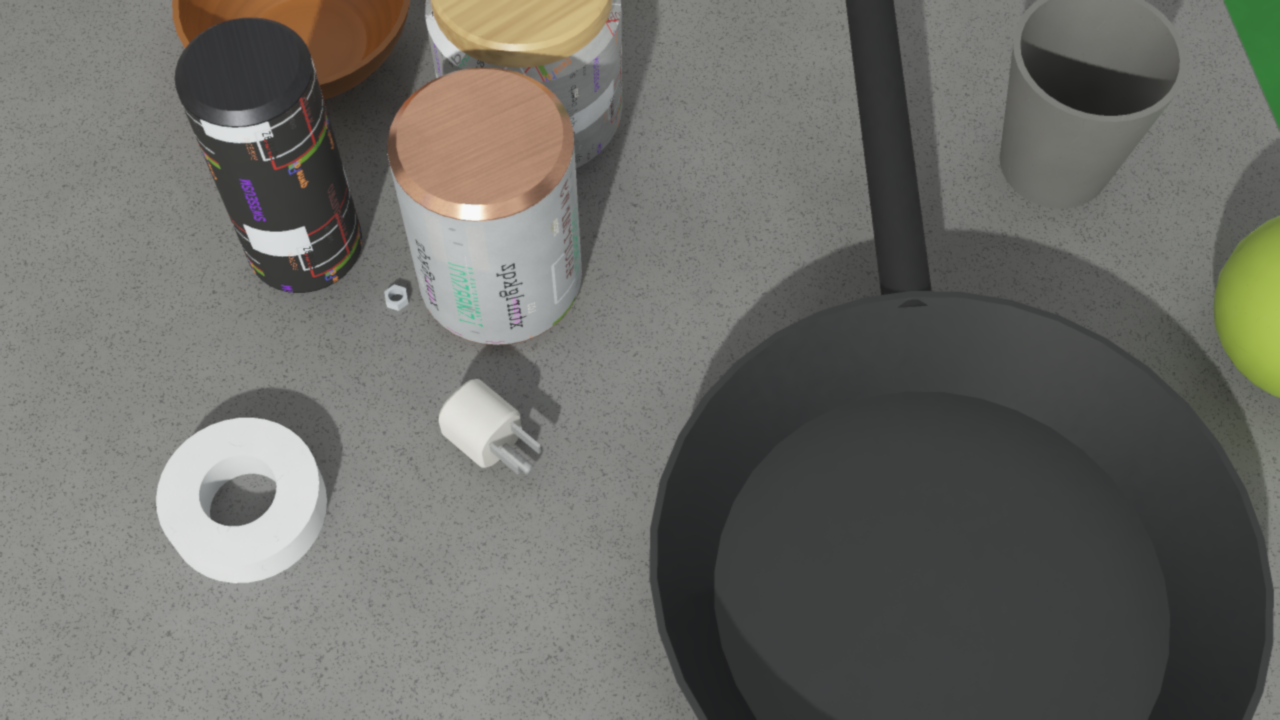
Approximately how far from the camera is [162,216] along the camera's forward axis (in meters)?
0.728

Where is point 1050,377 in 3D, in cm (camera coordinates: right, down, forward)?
(17.5, 0.7, 66.4)

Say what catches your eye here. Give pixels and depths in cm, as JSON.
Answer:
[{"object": "can", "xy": [271, 151], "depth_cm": 61.1}]

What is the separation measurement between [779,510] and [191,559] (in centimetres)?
24.2

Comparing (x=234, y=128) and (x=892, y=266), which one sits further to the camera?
(x=892, y=266)

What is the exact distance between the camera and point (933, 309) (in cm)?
66.0

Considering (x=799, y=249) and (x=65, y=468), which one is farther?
(x=799, y=249)

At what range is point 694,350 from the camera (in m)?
0.696

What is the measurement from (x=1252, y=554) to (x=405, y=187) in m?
0.359

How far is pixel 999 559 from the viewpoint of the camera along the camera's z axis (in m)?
0.646

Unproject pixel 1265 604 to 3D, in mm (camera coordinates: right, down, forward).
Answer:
(238, 93, 594)

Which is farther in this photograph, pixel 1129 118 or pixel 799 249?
pixel 799 249

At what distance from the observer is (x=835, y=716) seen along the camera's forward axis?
24.21 inches

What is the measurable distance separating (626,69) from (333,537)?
275 millimetres

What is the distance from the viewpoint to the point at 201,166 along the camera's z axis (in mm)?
742

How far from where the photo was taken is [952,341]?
668 millimetres

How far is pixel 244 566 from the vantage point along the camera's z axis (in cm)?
62.9
